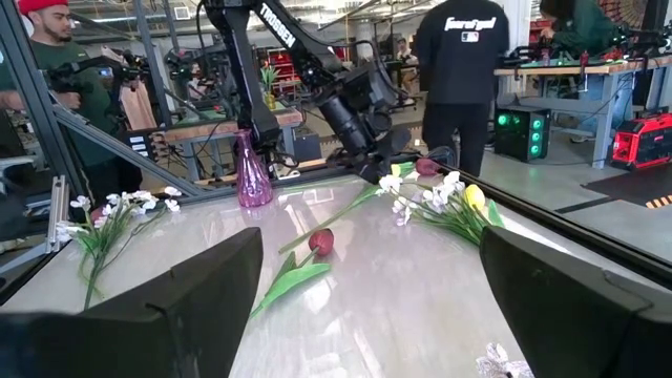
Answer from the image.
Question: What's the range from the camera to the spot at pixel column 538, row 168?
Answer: 3.09 m.

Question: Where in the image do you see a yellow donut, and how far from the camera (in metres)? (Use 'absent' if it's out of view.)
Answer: absent

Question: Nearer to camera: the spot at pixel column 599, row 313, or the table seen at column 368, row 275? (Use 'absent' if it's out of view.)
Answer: The spot at pixel column 599, row 313.

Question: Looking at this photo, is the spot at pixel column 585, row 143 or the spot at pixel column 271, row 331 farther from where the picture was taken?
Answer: The spot at pixel column 585, row 143.

